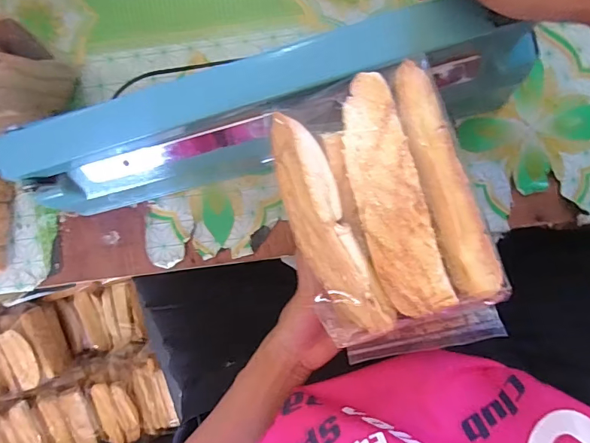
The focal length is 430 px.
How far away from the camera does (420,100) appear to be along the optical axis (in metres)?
0.246

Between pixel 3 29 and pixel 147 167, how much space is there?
134 mm

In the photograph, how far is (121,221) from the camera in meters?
0.409

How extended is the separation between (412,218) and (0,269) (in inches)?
15.22

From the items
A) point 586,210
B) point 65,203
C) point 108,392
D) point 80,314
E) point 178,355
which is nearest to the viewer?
point 65,203

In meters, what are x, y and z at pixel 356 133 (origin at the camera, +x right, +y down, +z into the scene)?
(0.036, -0.052, 0.256)

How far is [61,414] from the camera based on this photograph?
886 millimetres

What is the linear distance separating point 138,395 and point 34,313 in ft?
0.897

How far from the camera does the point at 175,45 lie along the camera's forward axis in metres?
0.398

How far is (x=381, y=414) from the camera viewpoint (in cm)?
33.3

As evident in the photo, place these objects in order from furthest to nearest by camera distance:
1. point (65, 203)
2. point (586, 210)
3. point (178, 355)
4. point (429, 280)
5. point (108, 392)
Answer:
point (108, 392) → point (178, 355) → point (586, 210) → point (65, 203) → point (429, 280)

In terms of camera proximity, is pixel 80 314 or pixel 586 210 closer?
pixel 586 210

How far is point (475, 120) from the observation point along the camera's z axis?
0.379 metres

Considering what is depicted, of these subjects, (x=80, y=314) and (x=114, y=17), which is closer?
(x=114, y=17)

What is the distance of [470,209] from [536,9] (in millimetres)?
104

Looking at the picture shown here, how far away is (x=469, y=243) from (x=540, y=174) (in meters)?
0.195

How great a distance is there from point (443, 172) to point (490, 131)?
0.172 meters

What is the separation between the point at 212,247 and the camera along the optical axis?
407 mm

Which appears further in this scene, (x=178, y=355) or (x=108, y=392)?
(x=108, y=392)

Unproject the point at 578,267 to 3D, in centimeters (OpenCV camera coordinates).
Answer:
(30.1, 4.8, 45.9)

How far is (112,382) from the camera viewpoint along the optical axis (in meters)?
0.873

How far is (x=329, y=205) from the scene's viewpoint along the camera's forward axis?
260mm

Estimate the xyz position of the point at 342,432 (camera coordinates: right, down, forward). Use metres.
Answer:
(0.033, 0.147, 0.301)
